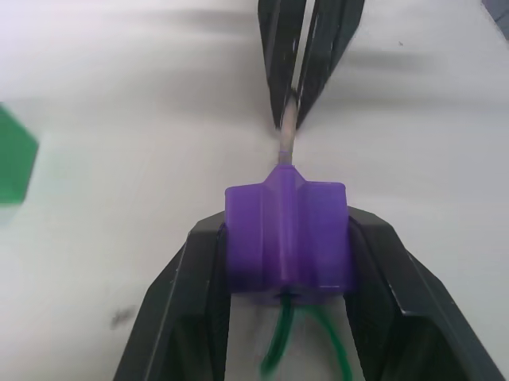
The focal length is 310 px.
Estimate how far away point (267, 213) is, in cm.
7.8
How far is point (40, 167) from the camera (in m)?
0.115
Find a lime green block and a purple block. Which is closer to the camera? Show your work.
Lime green block: pixel (18, 144), depth ~ 10.6 cm
Purple block: pixel (287, 221), depth ~ 7.4 cm
Compare the depths: 7.4 < 10.6
Closer: purple block
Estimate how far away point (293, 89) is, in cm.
11.3
